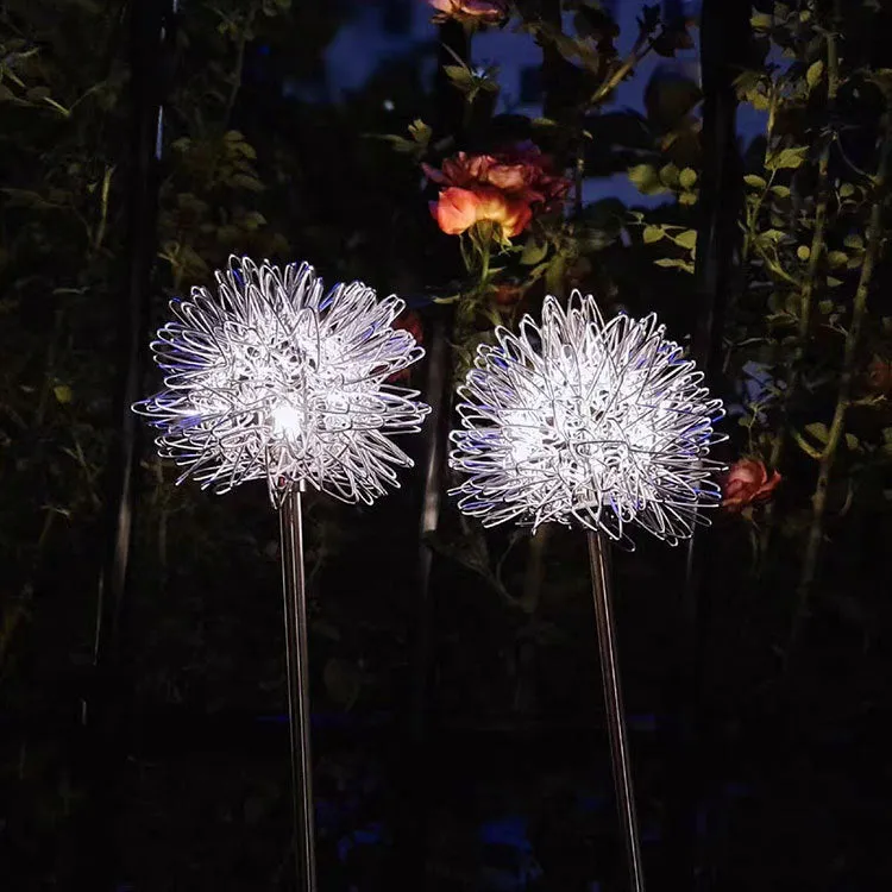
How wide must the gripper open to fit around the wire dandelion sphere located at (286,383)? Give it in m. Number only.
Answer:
0.128
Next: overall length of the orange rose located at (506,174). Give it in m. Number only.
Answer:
0.079
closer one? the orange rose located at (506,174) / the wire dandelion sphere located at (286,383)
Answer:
wire dandelion sphere
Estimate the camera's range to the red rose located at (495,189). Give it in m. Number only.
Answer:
0.896
